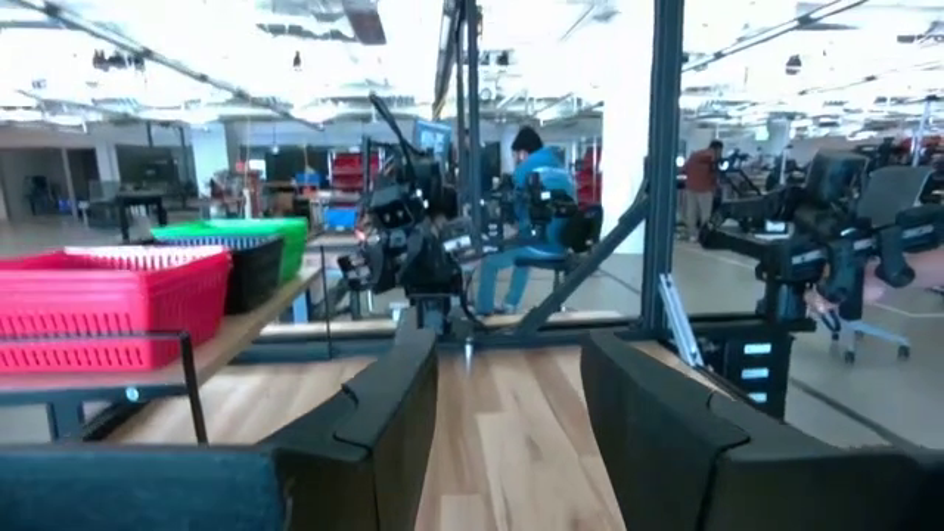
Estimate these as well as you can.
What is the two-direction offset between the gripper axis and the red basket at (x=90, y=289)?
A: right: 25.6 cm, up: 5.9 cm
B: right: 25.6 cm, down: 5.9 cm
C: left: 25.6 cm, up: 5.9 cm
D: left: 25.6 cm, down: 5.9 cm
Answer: D
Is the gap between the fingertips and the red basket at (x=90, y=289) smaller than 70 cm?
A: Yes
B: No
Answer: A
